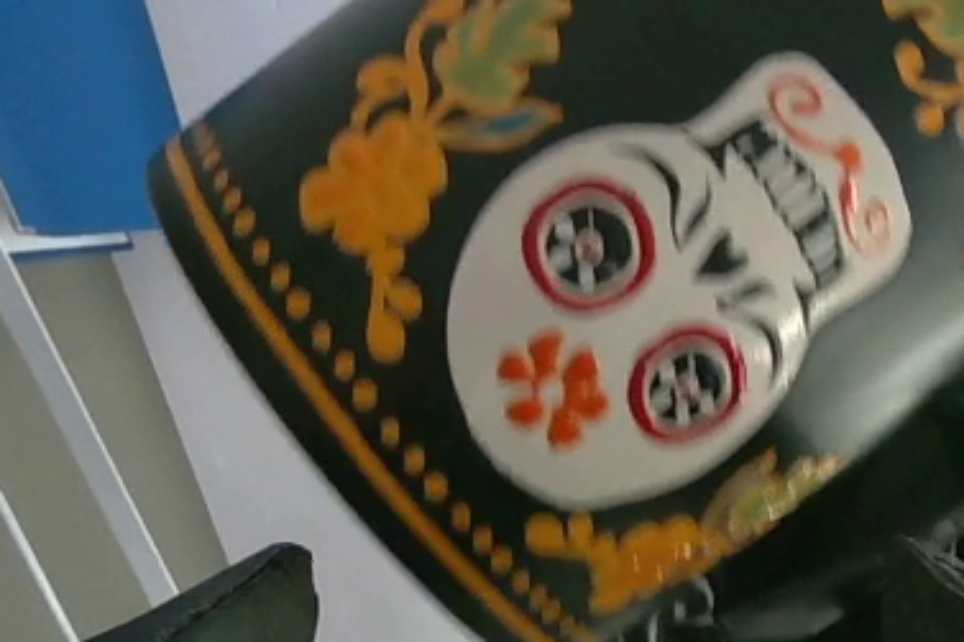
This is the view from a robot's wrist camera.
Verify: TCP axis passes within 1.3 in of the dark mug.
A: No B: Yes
A

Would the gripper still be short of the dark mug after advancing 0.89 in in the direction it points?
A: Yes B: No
B

